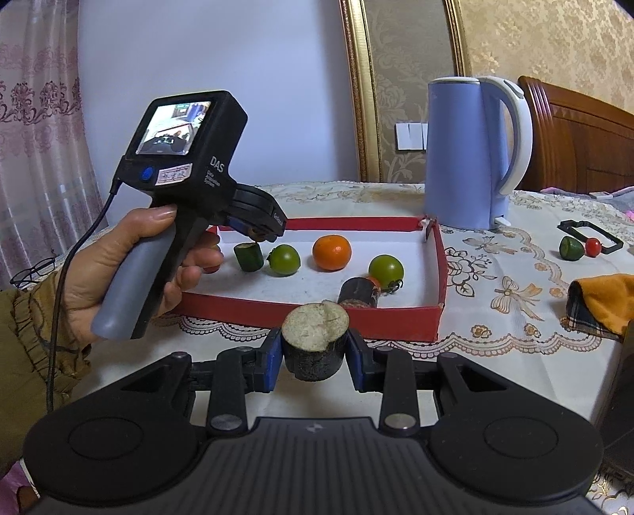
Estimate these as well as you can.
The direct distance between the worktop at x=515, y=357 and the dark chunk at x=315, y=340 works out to 170 millimeters.
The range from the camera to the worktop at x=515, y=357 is 181 millimeters.
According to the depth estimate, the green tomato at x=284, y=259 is 324 millimeters from the camera.
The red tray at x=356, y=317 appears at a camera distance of 220 millimeters.
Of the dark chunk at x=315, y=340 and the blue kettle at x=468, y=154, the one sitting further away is the blue kettle.
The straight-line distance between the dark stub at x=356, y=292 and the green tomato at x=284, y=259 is 116 millimeters.
